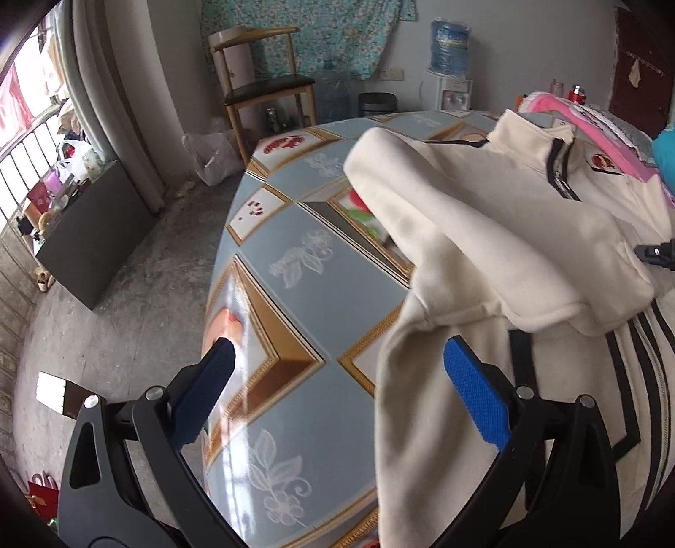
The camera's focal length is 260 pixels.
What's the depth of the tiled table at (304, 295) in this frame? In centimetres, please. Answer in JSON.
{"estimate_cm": 17.6}
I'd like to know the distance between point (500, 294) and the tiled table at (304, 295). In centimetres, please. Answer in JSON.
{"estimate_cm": 12.7}
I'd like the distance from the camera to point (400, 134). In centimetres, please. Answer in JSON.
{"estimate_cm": 33.0}
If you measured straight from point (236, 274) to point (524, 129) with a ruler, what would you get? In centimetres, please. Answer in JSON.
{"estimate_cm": 37.1}
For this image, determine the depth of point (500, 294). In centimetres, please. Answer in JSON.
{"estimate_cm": 12.8}
